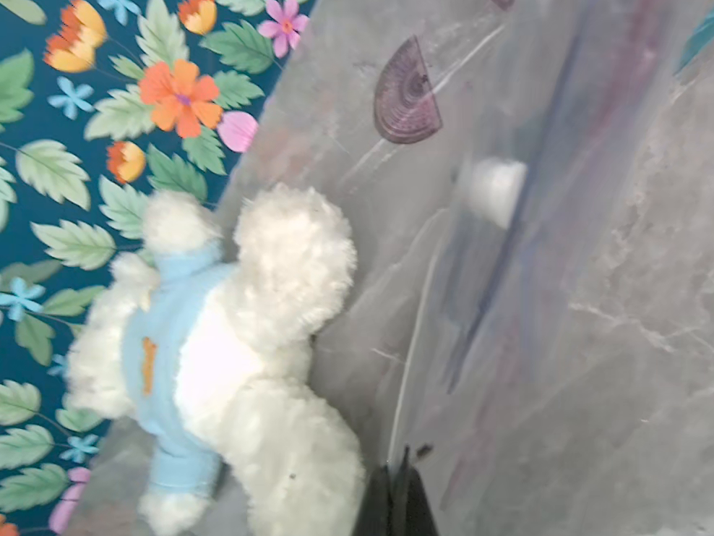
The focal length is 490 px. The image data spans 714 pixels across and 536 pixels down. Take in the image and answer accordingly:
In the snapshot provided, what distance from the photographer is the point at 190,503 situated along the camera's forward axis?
0.38 m

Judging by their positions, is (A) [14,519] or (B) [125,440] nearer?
(B) [125,440]

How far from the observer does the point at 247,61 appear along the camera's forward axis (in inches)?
20.98

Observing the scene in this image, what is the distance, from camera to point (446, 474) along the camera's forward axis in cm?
28.3

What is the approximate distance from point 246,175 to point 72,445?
0.34 metres

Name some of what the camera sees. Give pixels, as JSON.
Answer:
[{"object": "clear plastic ruler-set pouch", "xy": [521, 247]}]

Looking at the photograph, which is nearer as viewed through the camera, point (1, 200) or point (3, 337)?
point (1, 200)

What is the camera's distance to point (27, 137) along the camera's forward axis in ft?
1.50

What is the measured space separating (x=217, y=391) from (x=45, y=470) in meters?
0.39

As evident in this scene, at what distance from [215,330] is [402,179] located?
6.49 inches

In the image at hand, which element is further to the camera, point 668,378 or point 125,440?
point 125,440

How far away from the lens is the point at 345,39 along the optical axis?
469mm

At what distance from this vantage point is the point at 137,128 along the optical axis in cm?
50.2

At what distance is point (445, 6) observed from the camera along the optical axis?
1.254 feet

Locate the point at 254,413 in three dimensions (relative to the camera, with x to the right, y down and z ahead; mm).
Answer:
(-59, 78, 302)

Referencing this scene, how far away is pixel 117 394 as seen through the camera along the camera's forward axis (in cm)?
38.6

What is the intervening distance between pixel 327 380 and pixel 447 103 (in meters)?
0.21

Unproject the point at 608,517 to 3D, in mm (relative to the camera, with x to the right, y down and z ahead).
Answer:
(116, 106, 222)
